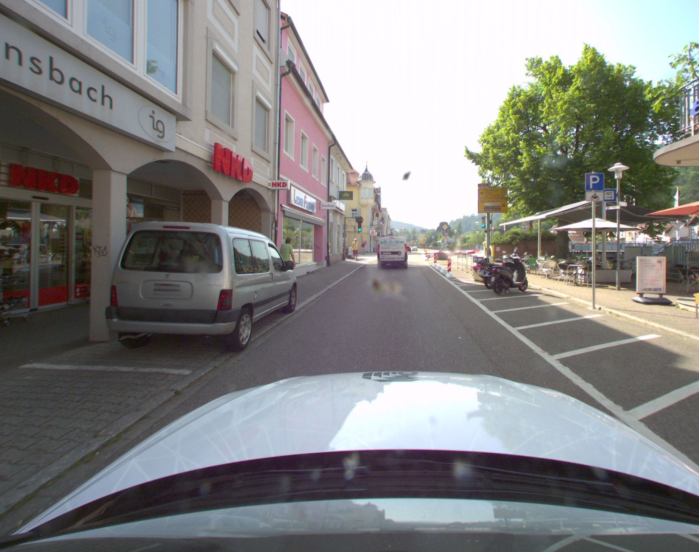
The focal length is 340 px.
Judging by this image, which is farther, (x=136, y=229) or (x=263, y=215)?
(x=263, y=215)

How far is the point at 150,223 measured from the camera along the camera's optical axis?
492 centimetres

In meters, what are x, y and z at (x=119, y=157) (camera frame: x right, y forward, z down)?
(-3.50, 5.50, -1.82)

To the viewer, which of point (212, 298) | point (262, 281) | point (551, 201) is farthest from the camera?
point (551, 201)

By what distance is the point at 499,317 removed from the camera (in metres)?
6.66

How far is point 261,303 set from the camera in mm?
4899

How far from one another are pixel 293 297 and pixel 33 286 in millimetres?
5180

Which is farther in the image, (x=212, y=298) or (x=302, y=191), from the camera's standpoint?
(x=302, y=191)

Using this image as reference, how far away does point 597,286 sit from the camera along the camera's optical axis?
11.5 m

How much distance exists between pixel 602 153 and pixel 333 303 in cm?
1664

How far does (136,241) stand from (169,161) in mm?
2878

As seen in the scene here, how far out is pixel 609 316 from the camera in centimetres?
666

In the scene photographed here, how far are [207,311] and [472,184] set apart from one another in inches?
959

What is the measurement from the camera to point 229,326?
484 cm

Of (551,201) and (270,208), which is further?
(551,201)

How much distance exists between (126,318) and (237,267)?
60.0 inches

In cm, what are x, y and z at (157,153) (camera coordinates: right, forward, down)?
(-339, 631, -218)

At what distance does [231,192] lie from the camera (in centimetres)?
902

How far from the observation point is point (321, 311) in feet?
26.1

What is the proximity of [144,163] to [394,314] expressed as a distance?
5.27 m

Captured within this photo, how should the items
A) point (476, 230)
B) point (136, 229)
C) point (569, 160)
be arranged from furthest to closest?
point (476, 230) > point (569, 160) > point (136, 229)

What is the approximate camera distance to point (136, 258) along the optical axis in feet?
16.3

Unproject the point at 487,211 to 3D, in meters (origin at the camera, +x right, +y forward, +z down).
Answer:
(10.66, 24.94, -4.86)
